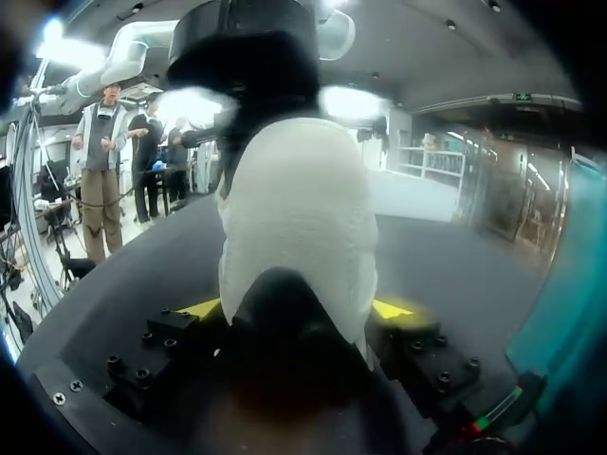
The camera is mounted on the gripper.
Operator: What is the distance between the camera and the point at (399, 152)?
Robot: About 418.5 cm from the camera.
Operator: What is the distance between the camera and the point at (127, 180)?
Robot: About 278.7 cm from the camera.
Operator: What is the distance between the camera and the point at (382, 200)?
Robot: About 41.7 cm from the camera.
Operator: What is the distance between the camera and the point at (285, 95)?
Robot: About 9.4 cm from the camera.
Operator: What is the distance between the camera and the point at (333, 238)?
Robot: About 7.9 cm from the camera.
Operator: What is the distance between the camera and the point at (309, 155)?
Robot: About 8.0 cm from the camera.
